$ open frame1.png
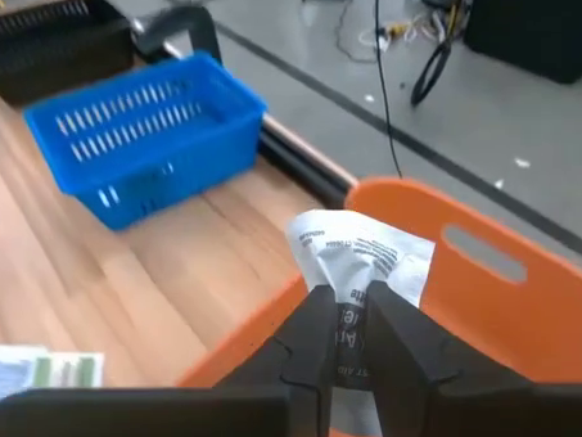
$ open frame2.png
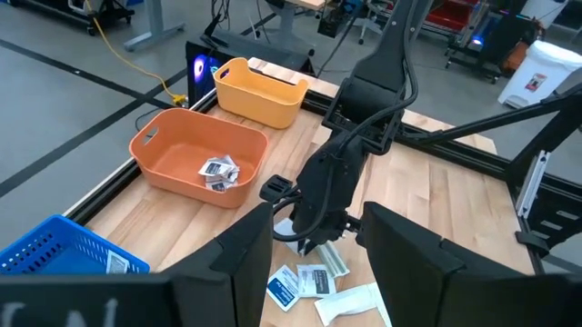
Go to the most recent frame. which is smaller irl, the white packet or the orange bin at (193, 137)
The white packet.
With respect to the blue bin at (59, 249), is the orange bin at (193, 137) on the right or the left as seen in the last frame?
Right.
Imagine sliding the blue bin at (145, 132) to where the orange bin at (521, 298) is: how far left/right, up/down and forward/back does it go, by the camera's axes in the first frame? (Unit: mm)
255mm right, 123mm down and 160mm back.
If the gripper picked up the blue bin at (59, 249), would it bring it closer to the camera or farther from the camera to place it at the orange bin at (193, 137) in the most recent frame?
Farther.
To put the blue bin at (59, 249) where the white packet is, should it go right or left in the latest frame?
Right.
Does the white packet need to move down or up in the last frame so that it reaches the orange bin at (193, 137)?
Up.
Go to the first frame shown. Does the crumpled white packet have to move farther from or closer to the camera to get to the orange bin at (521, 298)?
Farther.
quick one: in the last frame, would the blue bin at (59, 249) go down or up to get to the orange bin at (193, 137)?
Up.
